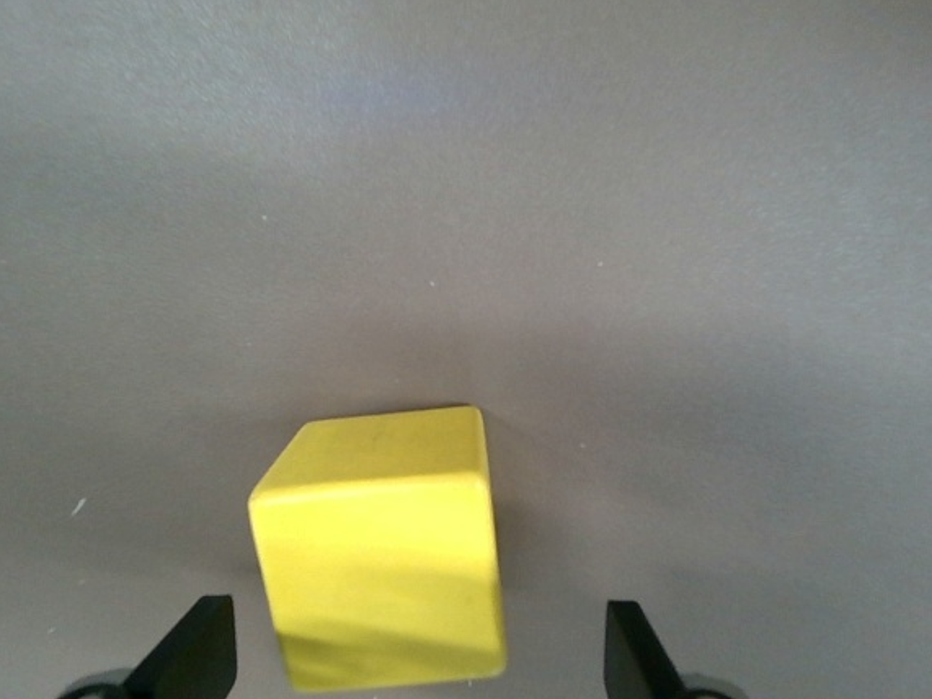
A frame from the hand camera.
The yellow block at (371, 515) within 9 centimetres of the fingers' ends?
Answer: yes
